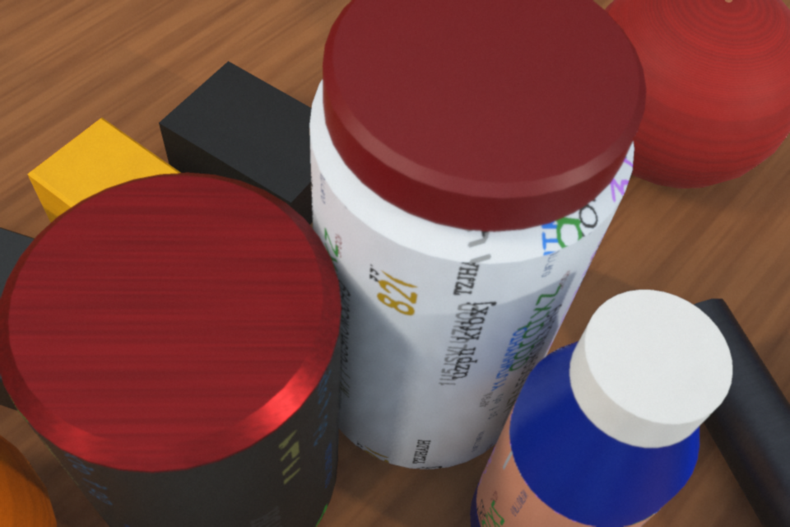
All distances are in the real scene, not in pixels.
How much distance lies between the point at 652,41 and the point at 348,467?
0.178 m

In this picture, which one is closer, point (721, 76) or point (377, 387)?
point (377, 387)

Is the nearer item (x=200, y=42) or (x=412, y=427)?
(x=412, y=427)

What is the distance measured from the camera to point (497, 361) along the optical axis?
21.3 centimetres

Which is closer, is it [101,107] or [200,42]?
[101,107]

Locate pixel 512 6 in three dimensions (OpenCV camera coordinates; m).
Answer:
(0.025, -0.054, 0.182)

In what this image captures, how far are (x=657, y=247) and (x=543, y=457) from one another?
16.3 centimetres

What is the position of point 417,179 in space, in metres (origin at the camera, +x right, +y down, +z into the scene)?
(0.004, -0.015, 0.159)

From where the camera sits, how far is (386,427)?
25.4 cm

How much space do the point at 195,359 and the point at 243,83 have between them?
0.587ft

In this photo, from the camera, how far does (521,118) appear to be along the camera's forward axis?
166 millimetres

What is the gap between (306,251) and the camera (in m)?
0.194

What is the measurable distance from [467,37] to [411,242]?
1.73 inches

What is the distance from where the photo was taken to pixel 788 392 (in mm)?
306

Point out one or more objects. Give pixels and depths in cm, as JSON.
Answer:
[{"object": "bottle", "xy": [608, 419], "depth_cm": 17.4}, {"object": "block", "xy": [243, 136], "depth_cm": 31.9}]

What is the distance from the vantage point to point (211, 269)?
0.190 m

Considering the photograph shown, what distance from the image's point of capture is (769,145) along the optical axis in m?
0.308

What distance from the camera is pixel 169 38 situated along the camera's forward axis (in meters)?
0.379
